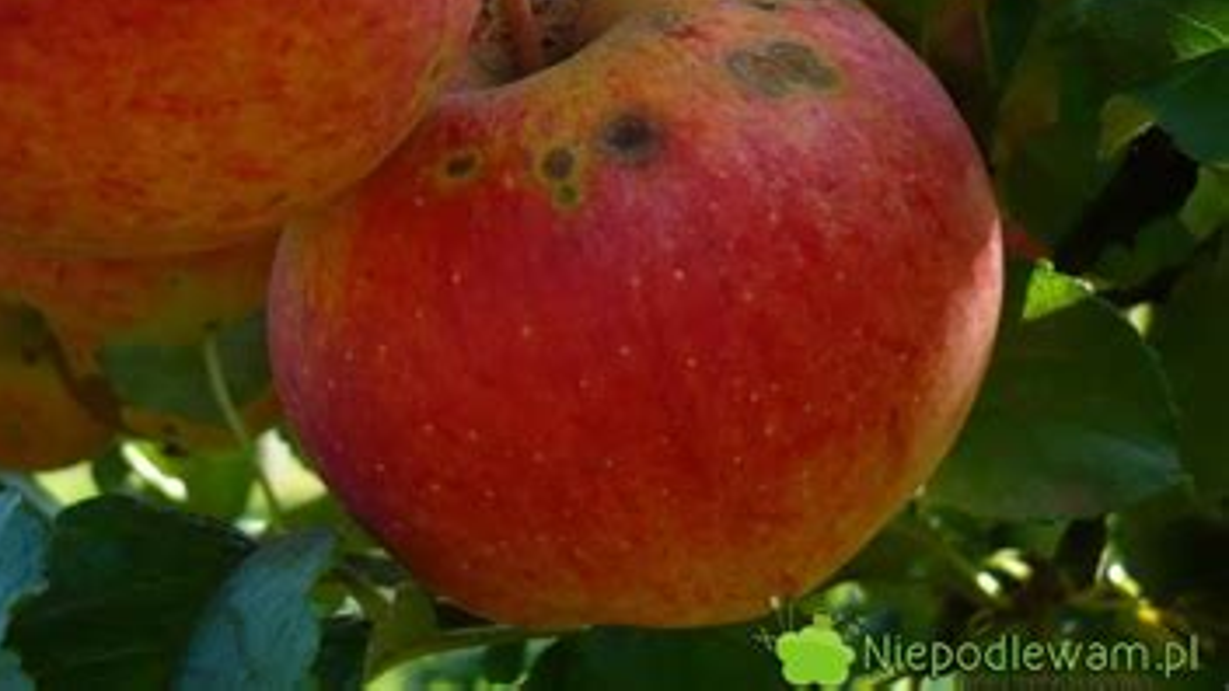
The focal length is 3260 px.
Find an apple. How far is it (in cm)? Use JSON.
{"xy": [647, 298], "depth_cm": 31.8}
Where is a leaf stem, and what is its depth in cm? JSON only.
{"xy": [239, 427], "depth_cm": 41.8}
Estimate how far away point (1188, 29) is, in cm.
36.9
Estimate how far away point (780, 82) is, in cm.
32.8
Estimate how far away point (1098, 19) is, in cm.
37.7
